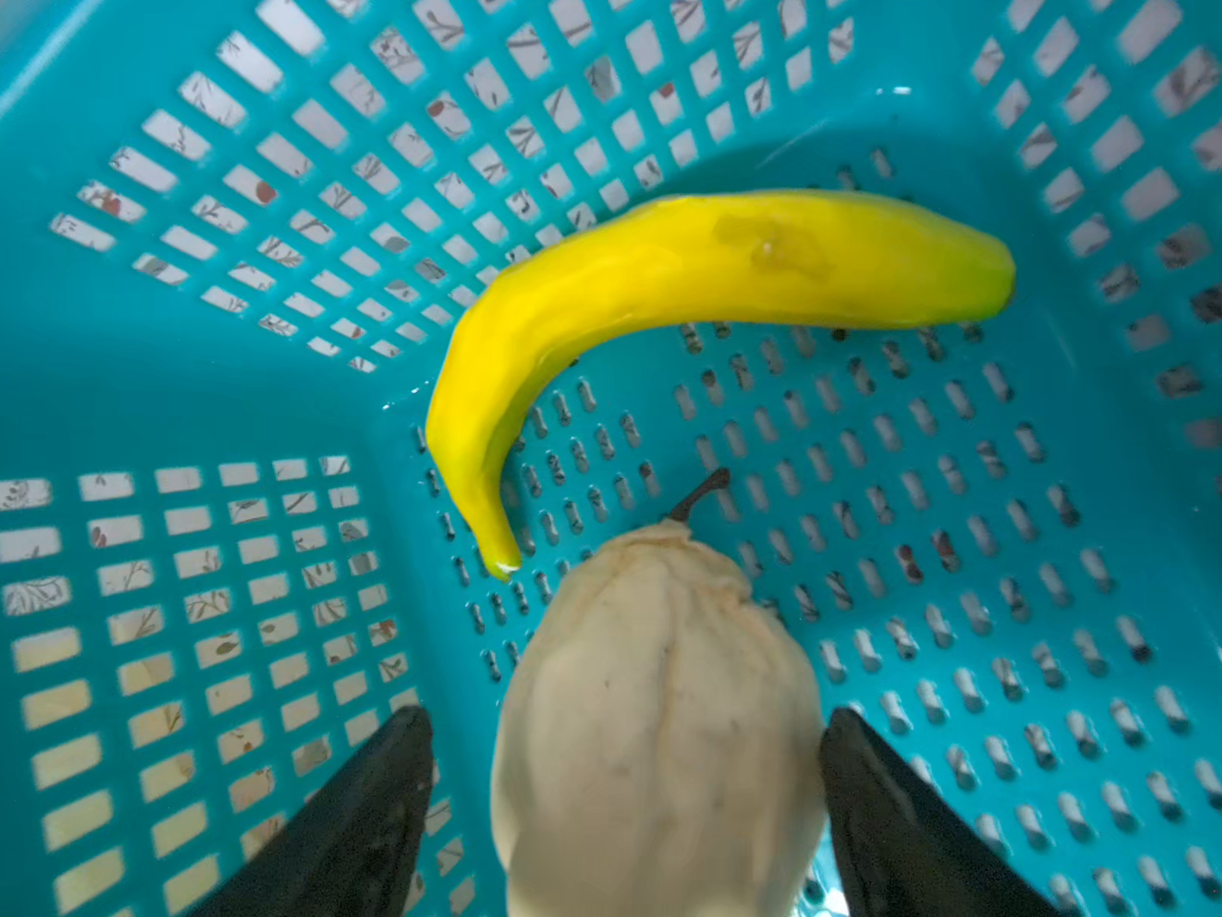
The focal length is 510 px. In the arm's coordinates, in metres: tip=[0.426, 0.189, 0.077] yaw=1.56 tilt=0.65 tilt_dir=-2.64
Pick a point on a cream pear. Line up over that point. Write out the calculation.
Cream pear: pixel (657, 675)
Spot straight below the gripper: (622, 738)
Offset right in the picture ≈ 0.007 m
Offset up in the picture ≈ 0.010 m
Picture right, in the arm's axes = (cos(yaw), sin(yaw)) = (cos(1.56), sin(1.56)) = (0.011, 1.000)
Picture up, in the arm's axes = (-sin(yaw), cos(yaw)) = (-1.000, 0.011)
Move = offset right × picture right + offset up × picture up = 0.007 × (0.011, 1.000) + 0.010 × (-1.000, 0.011) = (-0.010, 0.007) m
New position = tip + move = (0.426, 0.189) + (-0.010, 0.007) = (0.416, 0.196) m
Distance to move = √((-0.010)² + 0.007²) = 0.012 m
Lined up already (within 0.02 m)? 0.012 < 0.02, so yes
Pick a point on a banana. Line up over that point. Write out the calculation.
Banana: pixel (692, 262)
Spot straight below the gripper: (622, 738)
Offset right in the picture ≈ 0.011 m
Offset up in the picture ≈ 0.090 m
Picture right, in the arm's axes = (cos(yaw), sin(yaw)) = (cos(1.56), sin(1.56)) = (0.011, 1.000)
Picture up, in the arm's axes = (-sin(yaw), cos(yaw)) = (-1.000, 0.011)
Move = offset right × picture right + offset up × picture up = 0.011 × (0.011, 1.000) + 0.090 × (-1.000, 0.011) = (-0.090, 0.012) m
New position = tip + move = (0.426, 0.189) + (-0.090, 0.012) = (0.336, 0.201) m
Distance to move = √((-0.090)² + 0.012²) = 0.091 m
Lined up already (within 0.02 m)? 0.091 ≥ 0.02, so no
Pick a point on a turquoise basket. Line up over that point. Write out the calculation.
Turquoise basket: pixel (137, 358)
Spot straight below the gripper: (622, 738)
Offset right in the picture ≈ -0.124 m
Offset up in the picture ≈ 0.074 m
Picture right, in the arm's axes = (cos(yaw), sin(yaw)) = (cos(1.56), sin(1.56)) = (0.011, 1.000)
Picture up, in the arm's axes = (-sin(yaw), cos(yaw)) = (-1.000, 0.011)
Move = offset right × picture right + offset up × picture up = -0.124 × (0.011, 1.000) + 0.074 × (-1.000, 0.011) = (-0.075, -0.123) m
New position = tip + move = (0.426, 0.189) + (-0.075, -0.123) = (0.351, 0.066) m
Distance to move = √((-0.075)² + (-0.123)²) = 0.144 m
Lined up already (within 0.02 m)? 0.144 ≥ 0.02, so no
